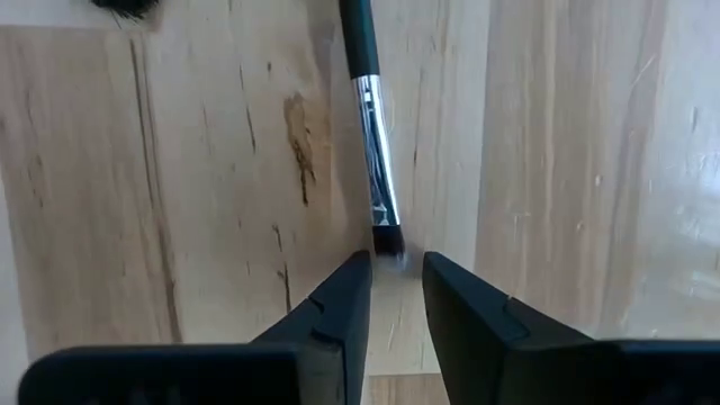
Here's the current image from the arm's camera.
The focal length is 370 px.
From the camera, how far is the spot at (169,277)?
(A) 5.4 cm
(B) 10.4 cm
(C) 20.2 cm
(B) 10.4 cm

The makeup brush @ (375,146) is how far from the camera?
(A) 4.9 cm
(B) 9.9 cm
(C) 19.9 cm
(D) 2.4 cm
(B) 9.9 cm

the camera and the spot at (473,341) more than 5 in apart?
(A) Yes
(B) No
(B) No

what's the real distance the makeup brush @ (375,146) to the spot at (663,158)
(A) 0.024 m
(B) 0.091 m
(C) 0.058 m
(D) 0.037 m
(B) 0.091 m

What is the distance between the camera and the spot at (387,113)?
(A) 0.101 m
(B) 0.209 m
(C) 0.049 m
(A) 0.101 m

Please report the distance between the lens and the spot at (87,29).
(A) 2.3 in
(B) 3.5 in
(B) 3.5 in

